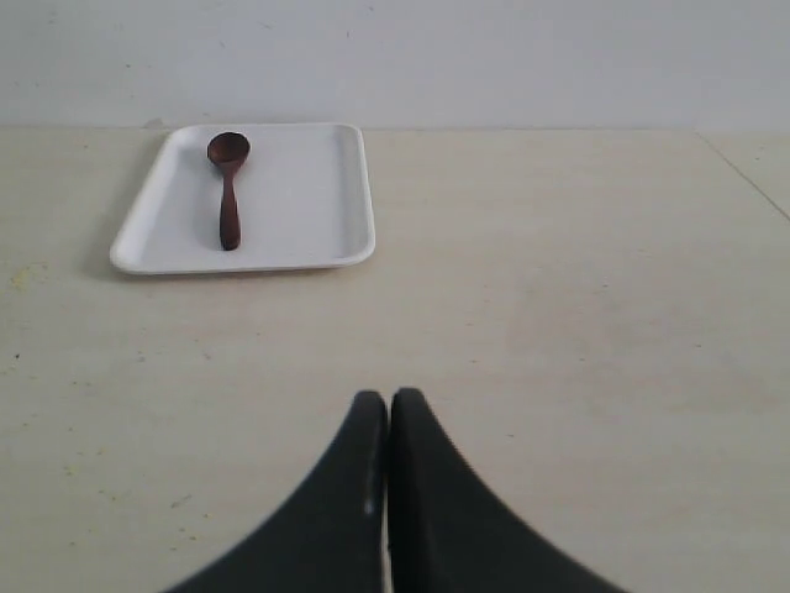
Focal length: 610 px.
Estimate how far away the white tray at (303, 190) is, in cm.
51.1
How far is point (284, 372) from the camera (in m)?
0.371
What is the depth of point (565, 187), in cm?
56.7
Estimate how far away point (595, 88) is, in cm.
64.3
